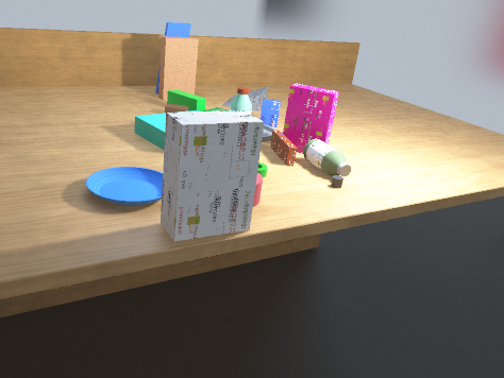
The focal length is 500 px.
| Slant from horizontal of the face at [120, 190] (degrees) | 0 |
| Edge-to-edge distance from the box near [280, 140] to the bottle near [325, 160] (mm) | 31 |
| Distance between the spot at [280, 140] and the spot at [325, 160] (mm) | 149 |
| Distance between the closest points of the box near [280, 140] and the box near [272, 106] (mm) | 195 |
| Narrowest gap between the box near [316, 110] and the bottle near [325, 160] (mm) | 16 |
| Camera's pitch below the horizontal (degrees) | 23 |
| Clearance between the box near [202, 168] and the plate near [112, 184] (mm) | 53 |
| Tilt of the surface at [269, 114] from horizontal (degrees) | 90 |
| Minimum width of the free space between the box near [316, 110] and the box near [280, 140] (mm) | 9 |
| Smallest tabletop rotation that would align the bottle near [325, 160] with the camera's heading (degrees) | 28 |
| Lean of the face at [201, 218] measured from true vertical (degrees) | 0 |
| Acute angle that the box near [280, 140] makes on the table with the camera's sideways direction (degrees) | 75 |
